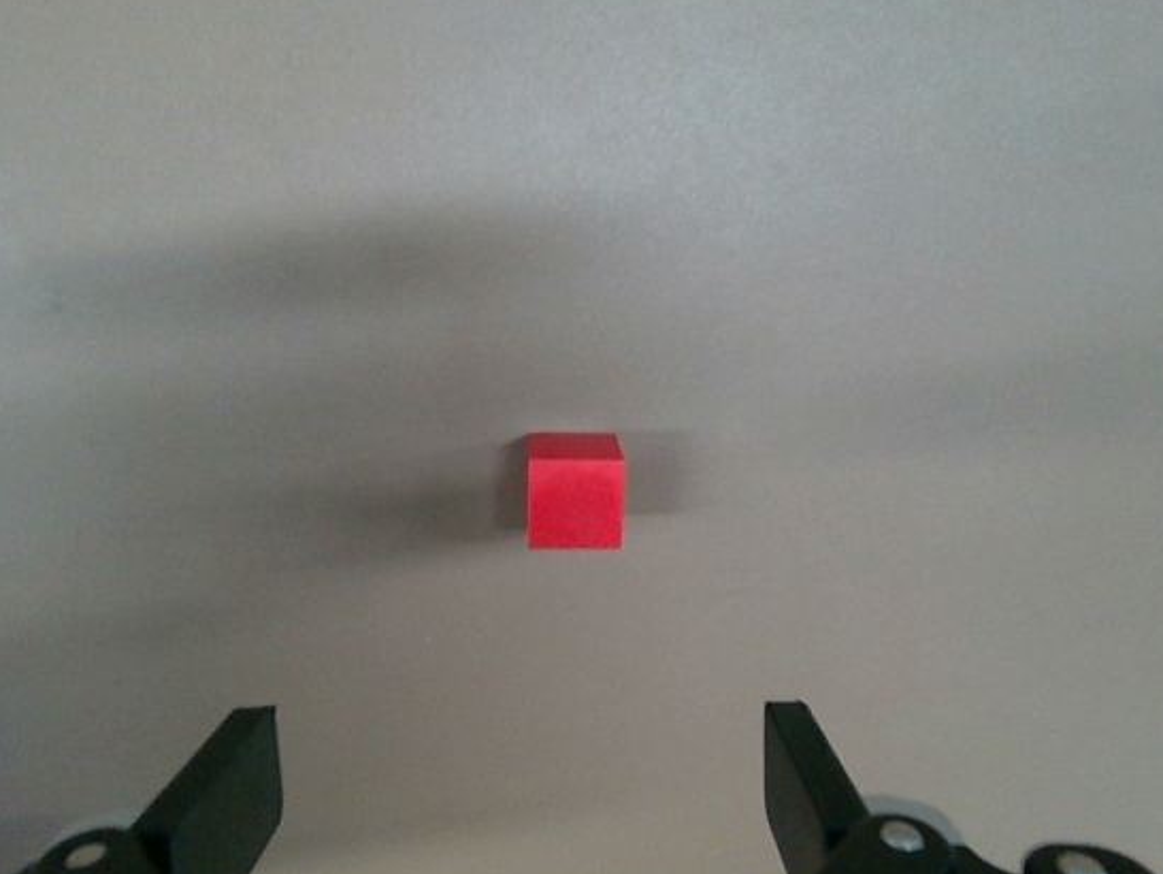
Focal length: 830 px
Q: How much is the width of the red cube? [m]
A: Around 0.035 m, I'd say.
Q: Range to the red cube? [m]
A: Roughly 0.298 m from the viewpoint.
